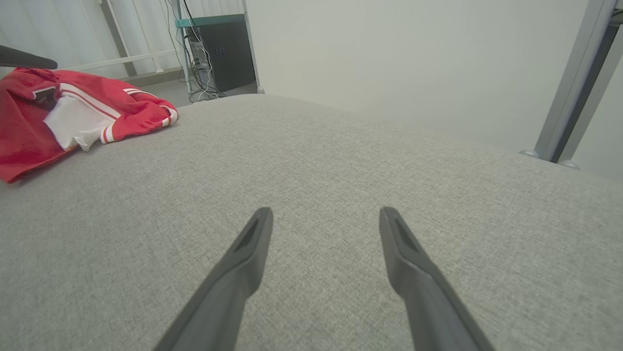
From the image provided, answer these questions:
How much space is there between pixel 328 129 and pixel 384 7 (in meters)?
0.476

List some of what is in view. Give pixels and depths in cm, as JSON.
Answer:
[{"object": "garment", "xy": [26, 121], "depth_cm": 30.2}, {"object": "grey post", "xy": [578, 78], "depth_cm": 42.5}]

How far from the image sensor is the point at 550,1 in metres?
0.415

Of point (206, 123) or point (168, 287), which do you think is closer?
point (168, 287)

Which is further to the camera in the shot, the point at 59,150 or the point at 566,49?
the point at 566,49

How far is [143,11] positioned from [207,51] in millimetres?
1072

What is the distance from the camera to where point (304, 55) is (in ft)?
2.877

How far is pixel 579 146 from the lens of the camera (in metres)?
0.454

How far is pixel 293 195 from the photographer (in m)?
0.199

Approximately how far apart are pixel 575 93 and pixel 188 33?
213.8 centimetres

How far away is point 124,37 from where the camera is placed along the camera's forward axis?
95.33 inches

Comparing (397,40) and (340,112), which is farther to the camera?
(397,40)

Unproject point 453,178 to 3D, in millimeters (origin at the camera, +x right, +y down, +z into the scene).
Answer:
(113, 2, 207)

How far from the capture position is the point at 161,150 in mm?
300

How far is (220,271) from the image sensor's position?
0.240ft

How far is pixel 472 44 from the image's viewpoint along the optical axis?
1.721ft

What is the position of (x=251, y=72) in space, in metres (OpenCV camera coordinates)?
(-0.502, -0.865, 2.300)

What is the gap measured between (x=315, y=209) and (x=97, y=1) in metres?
3.074
